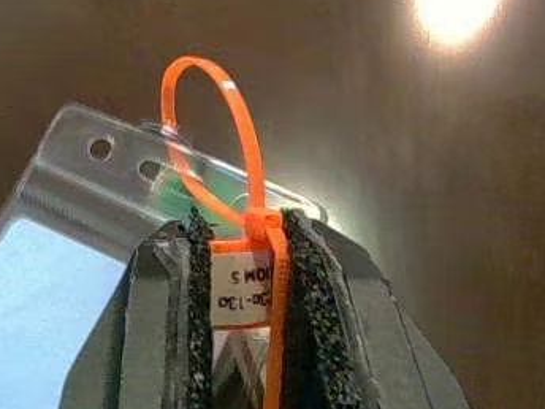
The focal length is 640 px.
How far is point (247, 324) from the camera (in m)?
0.104
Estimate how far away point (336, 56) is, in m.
0.184
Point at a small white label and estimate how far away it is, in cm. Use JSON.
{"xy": [243, 273], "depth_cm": 10.3}
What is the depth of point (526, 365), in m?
0.117
